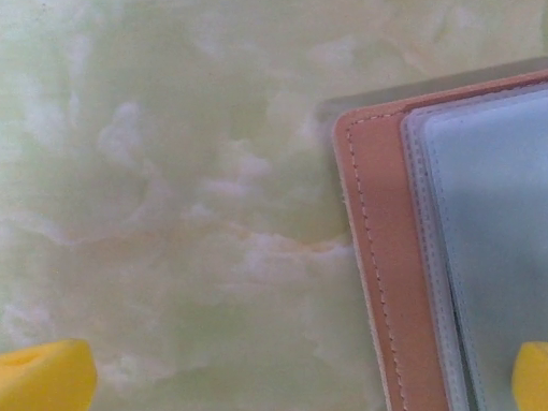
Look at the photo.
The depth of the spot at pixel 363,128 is 10.0 centimetres.
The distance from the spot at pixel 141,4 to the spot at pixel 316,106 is 5.0 centimetres.
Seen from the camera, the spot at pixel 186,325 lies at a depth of 10.6 centimetres.
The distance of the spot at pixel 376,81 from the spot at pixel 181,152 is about 5.1 centimetres.
